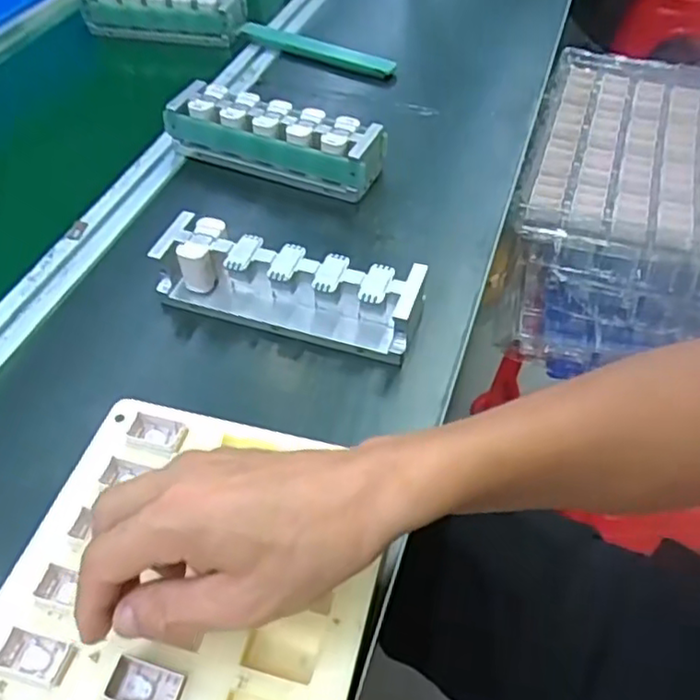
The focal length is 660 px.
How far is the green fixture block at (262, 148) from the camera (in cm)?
59.0
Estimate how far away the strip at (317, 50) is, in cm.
74.1
